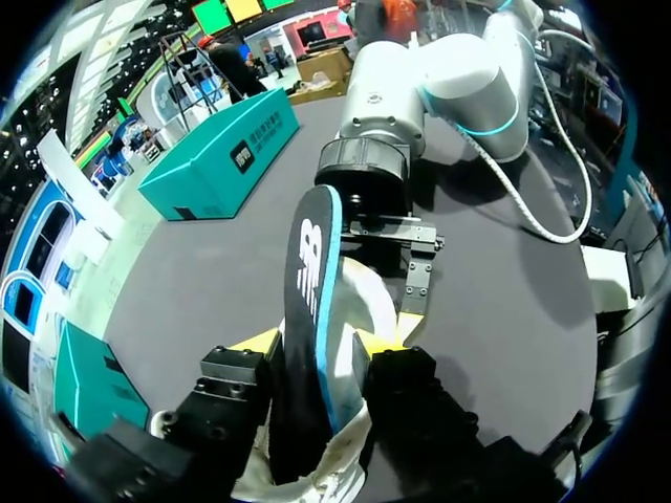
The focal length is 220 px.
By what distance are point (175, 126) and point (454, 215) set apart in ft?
21.938

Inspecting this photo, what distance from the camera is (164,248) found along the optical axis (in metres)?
0.435

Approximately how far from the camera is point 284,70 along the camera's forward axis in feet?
15.701

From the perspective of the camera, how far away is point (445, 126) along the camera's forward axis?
1.313 feet

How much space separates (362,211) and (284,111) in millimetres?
485

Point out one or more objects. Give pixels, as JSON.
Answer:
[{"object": "half-inserted insole", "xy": [312, 283]}]

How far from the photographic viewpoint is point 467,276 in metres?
0.215

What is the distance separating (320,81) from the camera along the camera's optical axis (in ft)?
6.938

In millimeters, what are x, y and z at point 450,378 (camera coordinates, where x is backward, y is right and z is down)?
(-162, 117, 123)

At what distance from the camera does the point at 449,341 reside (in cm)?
18.4

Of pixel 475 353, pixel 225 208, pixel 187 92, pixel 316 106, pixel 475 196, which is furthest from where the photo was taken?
pixel 187 92

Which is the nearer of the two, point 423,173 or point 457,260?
point 457,260

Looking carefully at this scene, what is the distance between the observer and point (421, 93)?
19.0 centimetres

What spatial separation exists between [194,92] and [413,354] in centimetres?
644.3

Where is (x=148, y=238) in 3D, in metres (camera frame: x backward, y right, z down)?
(-0.505, -0.536, -0.037)

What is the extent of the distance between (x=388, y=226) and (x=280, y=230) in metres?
0.206

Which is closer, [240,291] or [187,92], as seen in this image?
[240,291]

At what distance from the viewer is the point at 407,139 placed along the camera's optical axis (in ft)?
0.622
